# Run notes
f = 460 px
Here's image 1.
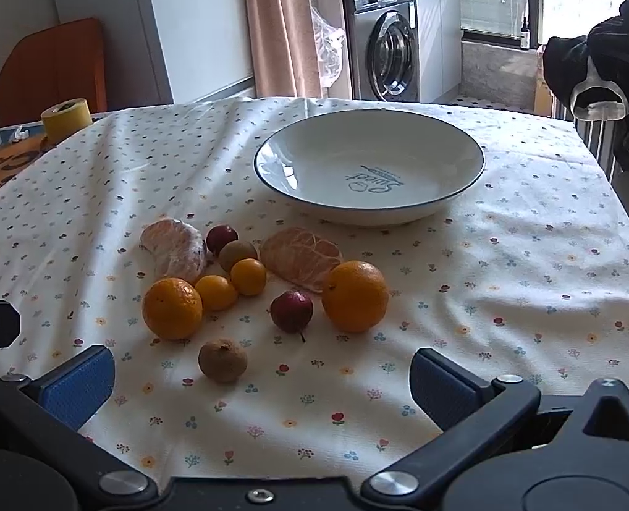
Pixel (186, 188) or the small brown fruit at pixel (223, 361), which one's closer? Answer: The small brown fruit at pixel (223, 361).
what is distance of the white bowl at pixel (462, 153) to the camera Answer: 41.4 cm.
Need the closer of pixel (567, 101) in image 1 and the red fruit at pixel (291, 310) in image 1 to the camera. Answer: The red fruit at pixel (291, 310) in image 1.
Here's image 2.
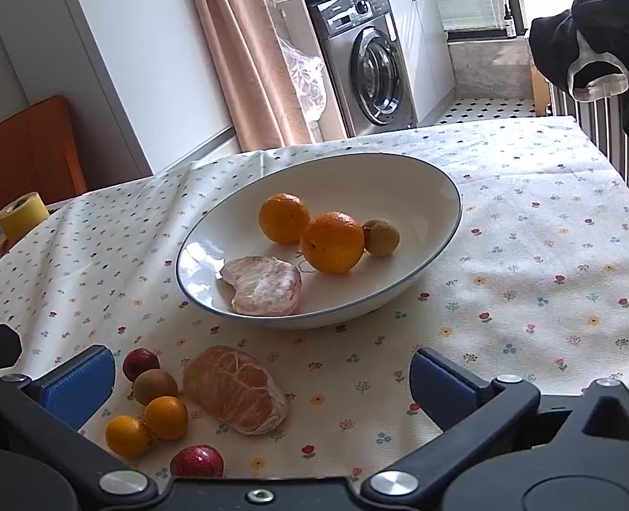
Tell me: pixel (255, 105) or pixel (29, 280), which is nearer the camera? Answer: Pixel (29, 280).
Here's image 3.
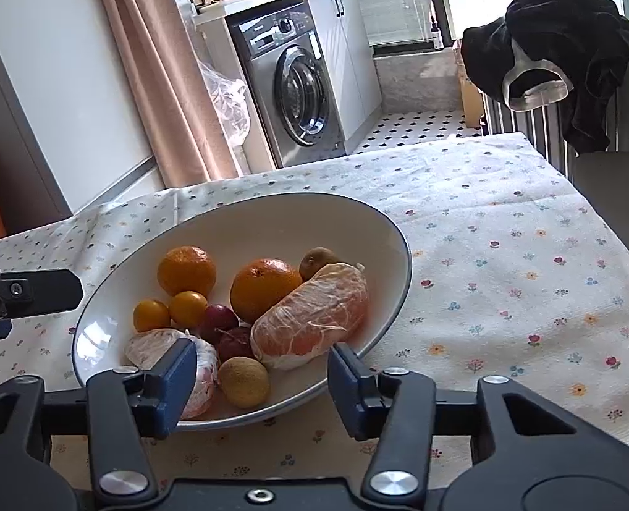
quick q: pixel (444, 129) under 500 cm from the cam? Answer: Yes.
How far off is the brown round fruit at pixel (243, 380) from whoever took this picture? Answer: 21.5 cm.
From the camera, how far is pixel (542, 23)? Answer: 87.1 cm.
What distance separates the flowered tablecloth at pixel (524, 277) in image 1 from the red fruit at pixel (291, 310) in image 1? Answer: 17.1 cm.
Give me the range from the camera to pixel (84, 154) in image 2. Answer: 120.4 cm.
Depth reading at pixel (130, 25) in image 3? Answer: 106.7 cm.
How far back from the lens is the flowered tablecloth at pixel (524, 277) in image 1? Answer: 31.3 cm.
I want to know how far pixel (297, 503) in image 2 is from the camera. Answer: 5.5 cm.
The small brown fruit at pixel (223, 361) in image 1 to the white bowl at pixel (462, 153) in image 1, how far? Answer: 29.5 cm.
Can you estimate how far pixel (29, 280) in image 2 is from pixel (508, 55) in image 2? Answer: 274.3 cm.
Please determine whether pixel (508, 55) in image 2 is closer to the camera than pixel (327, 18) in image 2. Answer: No.
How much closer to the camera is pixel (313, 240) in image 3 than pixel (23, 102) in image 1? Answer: 83.0 cm.
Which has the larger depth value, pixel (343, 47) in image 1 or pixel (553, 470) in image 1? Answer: Pixel (343, 47) in image 1.
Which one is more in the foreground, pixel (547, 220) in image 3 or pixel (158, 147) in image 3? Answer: Pixel (547, 220) in image 3.
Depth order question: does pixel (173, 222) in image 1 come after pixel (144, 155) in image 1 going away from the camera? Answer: No.
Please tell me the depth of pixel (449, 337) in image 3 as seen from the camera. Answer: 24.0 cm.
